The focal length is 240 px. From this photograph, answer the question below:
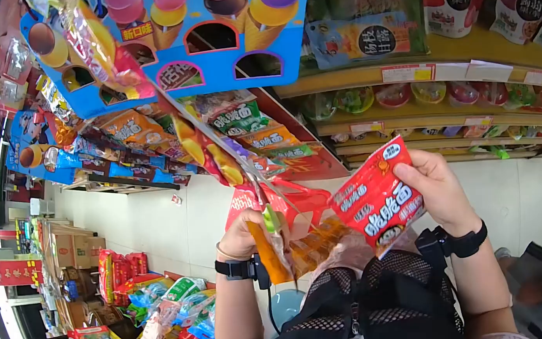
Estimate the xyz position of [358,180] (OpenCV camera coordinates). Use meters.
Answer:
(0.095, 0.012, 0.247)

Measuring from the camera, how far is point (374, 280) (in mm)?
342

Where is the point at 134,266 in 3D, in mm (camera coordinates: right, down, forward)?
(-1378, 911, 1937)

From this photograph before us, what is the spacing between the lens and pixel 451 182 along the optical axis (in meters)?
0.21

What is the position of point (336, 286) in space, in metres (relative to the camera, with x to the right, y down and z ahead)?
(0.111, 0.207, 0.378)

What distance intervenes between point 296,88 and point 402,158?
0.764 feet

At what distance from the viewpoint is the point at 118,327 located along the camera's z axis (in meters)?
1.41

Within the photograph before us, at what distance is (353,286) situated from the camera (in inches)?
13.94

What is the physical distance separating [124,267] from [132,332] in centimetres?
65.2

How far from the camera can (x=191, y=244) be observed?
1.85m

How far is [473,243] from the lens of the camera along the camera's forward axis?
21.0 centimetres

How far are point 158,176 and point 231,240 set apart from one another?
365 mm

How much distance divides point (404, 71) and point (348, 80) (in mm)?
95

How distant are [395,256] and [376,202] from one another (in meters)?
0.20

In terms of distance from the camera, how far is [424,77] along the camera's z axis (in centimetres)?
31.8

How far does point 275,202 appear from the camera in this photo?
1.01 meters

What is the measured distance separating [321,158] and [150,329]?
1607 millimetres

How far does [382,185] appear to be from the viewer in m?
0.26
